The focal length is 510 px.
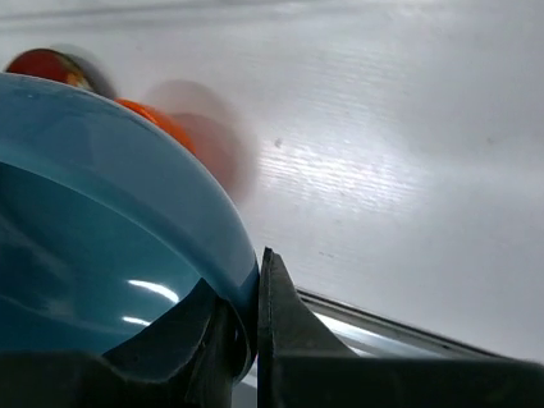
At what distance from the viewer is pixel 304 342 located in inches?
3.21

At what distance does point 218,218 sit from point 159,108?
1.092ft

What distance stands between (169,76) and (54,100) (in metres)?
0.325

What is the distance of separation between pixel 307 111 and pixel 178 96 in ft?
0.381

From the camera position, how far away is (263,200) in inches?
15.57

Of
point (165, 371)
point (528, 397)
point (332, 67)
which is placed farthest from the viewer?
point (332, 67)

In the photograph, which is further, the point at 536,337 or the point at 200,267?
the point at 536,337

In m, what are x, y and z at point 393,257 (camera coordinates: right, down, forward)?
(0.086, 0.038, 0.355)

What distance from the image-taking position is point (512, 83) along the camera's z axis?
298 mm

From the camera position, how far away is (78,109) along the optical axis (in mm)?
102

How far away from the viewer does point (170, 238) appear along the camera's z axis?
0.323 ft

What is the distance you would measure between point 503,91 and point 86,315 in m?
0.263

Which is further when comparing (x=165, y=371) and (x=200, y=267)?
(x=200, y=267)

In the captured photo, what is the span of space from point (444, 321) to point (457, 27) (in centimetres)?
19.4

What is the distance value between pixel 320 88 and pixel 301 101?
1.7 cm

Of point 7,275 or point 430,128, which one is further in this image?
point 430,128

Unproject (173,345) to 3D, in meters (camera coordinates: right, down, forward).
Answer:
(-0.016, 0.022, 0.079)

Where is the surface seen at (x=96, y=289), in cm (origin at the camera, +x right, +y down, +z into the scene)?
(-6.2, 3.0, 17.7)

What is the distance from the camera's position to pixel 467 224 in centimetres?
32.7

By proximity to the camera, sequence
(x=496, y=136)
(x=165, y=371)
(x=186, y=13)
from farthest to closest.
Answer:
(x=186, y=13) → (x=496, y=136) → (x=165, y=371)

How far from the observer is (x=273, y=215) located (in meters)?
0.394

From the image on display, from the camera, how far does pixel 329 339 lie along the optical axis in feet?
0.272

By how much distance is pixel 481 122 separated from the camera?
31.0 centimetres
